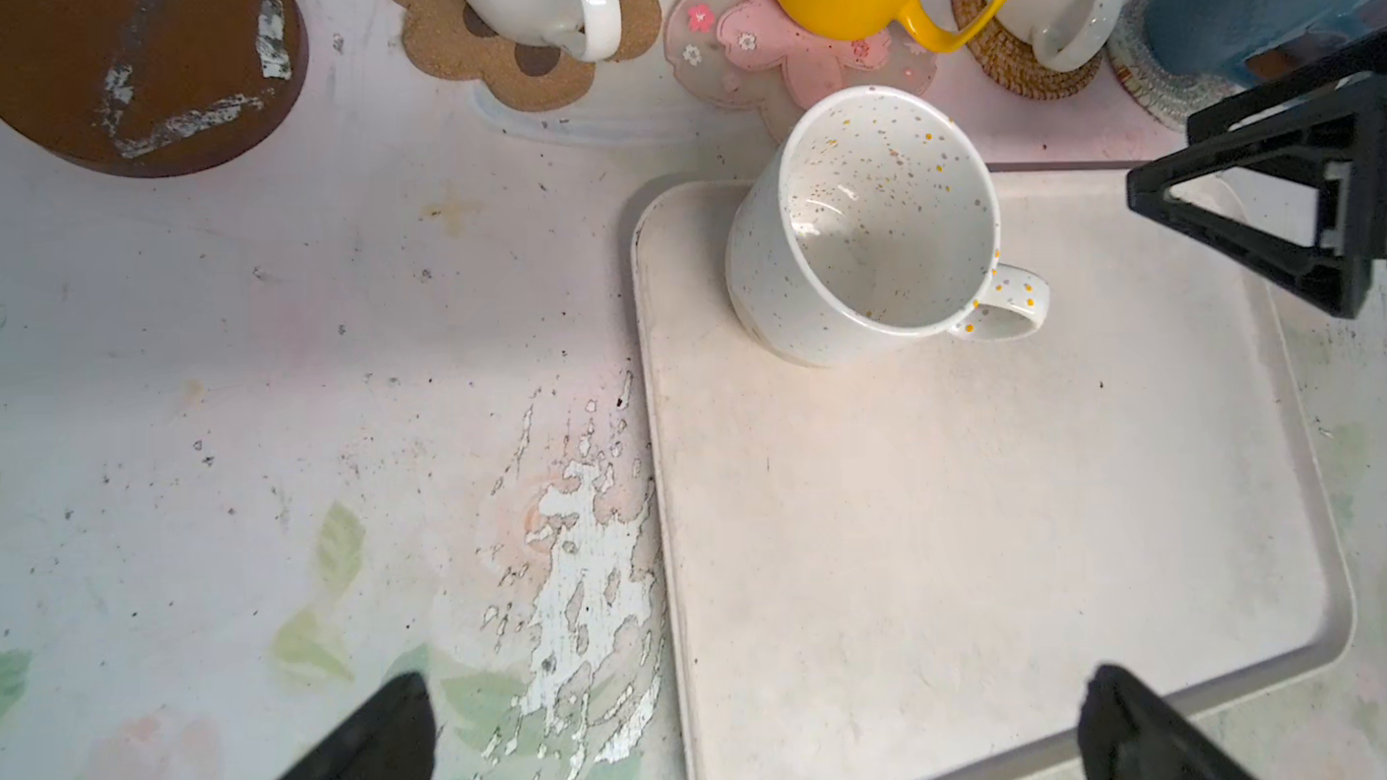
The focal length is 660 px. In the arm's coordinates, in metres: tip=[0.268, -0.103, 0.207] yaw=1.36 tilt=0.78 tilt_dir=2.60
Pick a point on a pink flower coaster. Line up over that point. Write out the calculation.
Pink flower coaster: pixel (753, 48)
Where the gripper would land: (615, 550)
Offset right in the image ≈ 0.058 m
Offset up in the image ≈ 0.229 m
Image right, in the arm's axes = (cos(yaw), sin(yaw)) = (cos(1.36), sin(1.36)) = (0.209, 0.978)
Image up, in the arm's axes = (-sin(yaw), cos(yaw)) = (-0.978, 0.209)
Move = offset right × image right + offset up × image up = 0.058 × (0.209, 0.978) + 0.229 × (-0.978, 0.209) = (-0.212, 0.105) m
Goal = tip + move = (0.268, -0.103) + (-0.212, 0.105) = (0.056, 0.002) m
Length of the move = √((-0.212)² + 0.105²) = 0.237 m
Lined up already (within 0.02 m)? 0.237 ≥ 0.02, so no
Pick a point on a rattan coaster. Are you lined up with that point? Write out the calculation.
Rattan coaster: pixel (1011, 60)
Where the gripper would land: (615, 550)
Offset right in the image ≈ 0.217 m
Offset up in the image ≈ 0.251 m
Image right, in the arm's axes = (cos(yaw), sin(yaw)) = (cos(1.36), sin(1.36)) = (0.209, 0.978)
Image up, in the arm's axes = (-sin(yaw), cos(yaw)) = (-0.978, 0.209)
Move = offset right × image right + offset up × image up = 0.217 × (0.209, 0.978) + 0.251 × (-0.978, 0.209) = (-0.200, 0.265) m
Goal = tip + move = (0.268, -0.103) + (-0.200, 0.265) = (0.068, 0.162) m
Length of the move = √((-0.200)² + 0.265²) = 0.332 m
Lined up (within 0.02 m)? 0.332 ≥ 0.02, so no
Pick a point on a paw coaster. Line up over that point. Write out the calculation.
Paw coaster: pixel (446, 19)
Where the gripper would land: (615, 550)
Offset right in the image ≈ -0.086 m
Offset up in the image ≈ 0.213 m
Image right, in the arm's axes = (cos(yaw), sin(yaw)) = (cos(1.36), sin(1.36)) = (0.209, 0.978)
Image up, in the arm's axes = (-sin(yaw), cos(yaw)) = (-0.978, 0.209)
Move = offset right × image right + offset up × image up = -0.086 × (0.209, 0.978) + 0.213 × (-0.978, 0.209) = (-0.226, -0.040) m
Goal = tip + move = (0.268, -0.103) + (-0.226, -0.040) = (0.042, -0.143) m
Length of the move = √((-0.226)² + (-0.040)²) = 0.230 m
Lined up already (within 0.02 m)? 0.230 ≥ 0.02, so no
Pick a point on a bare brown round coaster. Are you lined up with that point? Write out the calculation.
Bare brown round coaster: pixel (130, 33)
Where the gripper would land: (615, 550)
Offset right in the image ≈ -0.194 m
Offset up in the image ≈ 0.182 m
Image right, in the arm's axes = (cos(yaw), sin(yaw)) = (cos(1.36), sin(1.36)) = (0.209, 0.978)
Image up, in the arm's axes = (-sin(yaw), cos(yaw)) = (-0.978, 0.209)
Move = offset right × image right + offset up × image up = -0.194 × (0.209, 0.978) + 0.182 × (-0.978, 0.209) = (-0.219, -0.152) m
Goal = tip + move = (0.268, -0.103) + (-0.219, -0.152) = (0.049, -0.255) m
Length of the move = √((-0.219)² + (-0.152)²) = 0.267 m
Lined up (within 0.02 m)? 0.267 ≥ 0.02, so no
